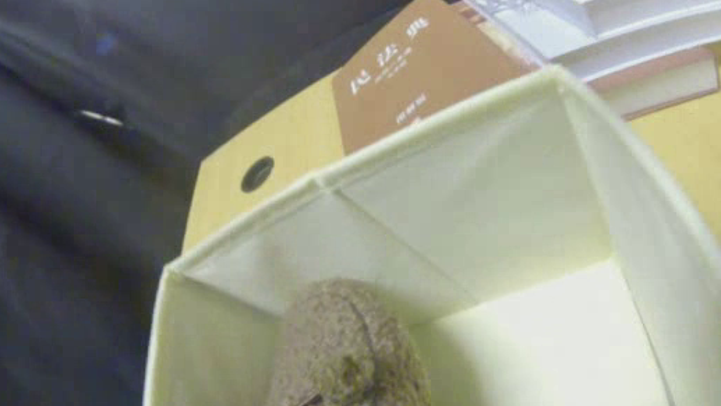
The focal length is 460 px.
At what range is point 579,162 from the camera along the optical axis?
0.160m

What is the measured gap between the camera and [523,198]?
0.589 ft

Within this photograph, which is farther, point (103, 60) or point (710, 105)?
point (103, 60)

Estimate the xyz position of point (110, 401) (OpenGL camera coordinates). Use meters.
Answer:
(-0.356, -0.282, -0.509)

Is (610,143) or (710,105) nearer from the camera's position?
(610,143)

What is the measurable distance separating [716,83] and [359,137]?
0.306 meters

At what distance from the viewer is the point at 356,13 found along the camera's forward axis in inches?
28.36

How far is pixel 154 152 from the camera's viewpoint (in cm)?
79.5

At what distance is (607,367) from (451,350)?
0.097m

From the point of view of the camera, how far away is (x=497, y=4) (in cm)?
36.7

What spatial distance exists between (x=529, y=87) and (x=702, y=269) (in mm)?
80

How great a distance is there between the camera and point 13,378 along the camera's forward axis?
425 mm

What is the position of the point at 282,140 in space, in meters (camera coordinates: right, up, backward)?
(-0.100, 0.097, -0.586)

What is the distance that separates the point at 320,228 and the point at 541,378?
0.155 meters

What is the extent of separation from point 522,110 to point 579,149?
1.25 inches

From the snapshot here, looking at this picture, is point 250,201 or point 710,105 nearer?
point 710,105

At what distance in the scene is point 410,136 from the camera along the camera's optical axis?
0.498ft

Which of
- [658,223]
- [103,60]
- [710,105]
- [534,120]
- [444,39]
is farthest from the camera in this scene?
[103,60]

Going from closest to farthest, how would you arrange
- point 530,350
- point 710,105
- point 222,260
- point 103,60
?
point 222,260, point 530,350, point 710,105, point 103,60

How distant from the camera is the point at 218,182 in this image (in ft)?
2.107

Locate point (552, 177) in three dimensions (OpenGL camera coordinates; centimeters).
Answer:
(7.3, 1.5, -16.8)

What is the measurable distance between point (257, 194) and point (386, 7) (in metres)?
0.439

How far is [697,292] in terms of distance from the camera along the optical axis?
92 millimetres
